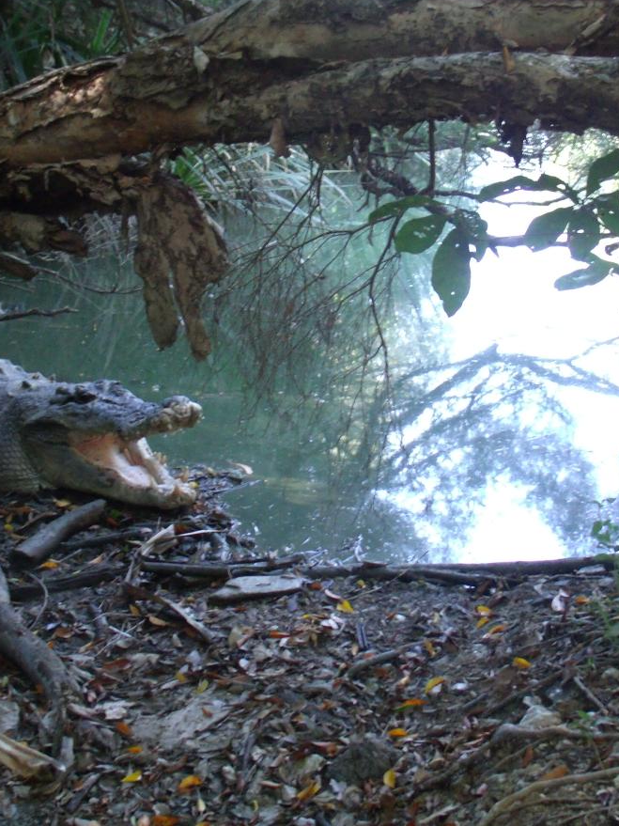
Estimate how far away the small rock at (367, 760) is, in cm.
215.6
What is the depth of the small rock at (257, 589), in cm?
318.8
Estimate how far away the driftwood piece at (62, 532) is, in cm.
370.3
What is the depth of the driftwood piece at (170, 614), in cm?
303.7
